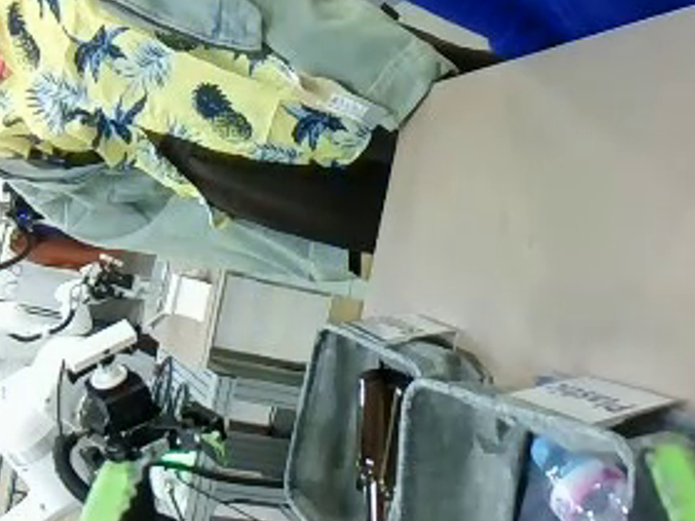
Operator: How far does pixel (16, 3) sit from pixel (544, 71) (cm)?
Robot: ~72.2 cm
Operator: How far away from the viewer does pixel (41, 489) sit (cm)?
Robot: ~97.3 cm
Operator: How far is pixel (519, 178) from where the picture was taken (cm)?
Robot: ~85.4 cm
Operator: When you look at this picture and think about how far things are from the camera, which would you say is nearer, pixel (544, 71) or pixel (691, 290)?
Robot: pixel (691, 290)
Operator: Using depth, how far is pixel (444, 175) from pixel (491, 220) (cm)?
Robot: ~14.1 cm
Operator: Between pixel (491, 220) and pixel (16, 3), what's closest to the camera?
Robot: pixel (491, 220)
